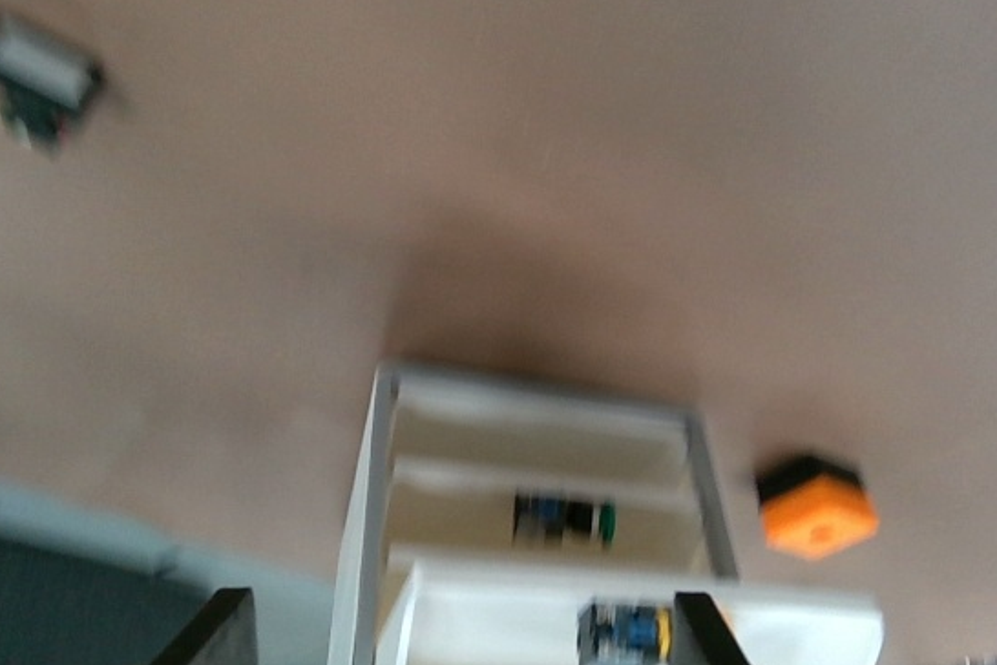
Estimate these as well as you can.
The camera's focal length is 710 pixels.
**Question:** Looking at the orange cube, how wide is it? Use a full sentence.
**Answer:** The orange cube is roughly 0.102 m across.

